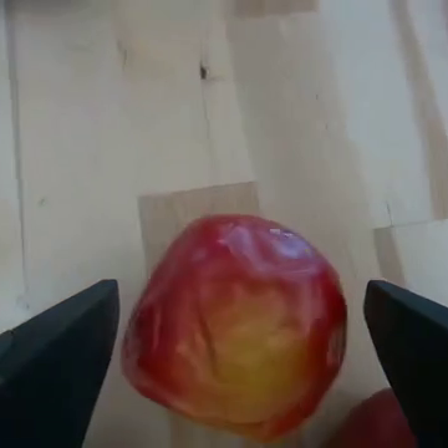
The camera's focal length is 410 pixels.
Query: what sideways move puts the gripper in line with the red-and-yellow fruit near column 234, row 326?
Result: Left: 0.5 centimetres.
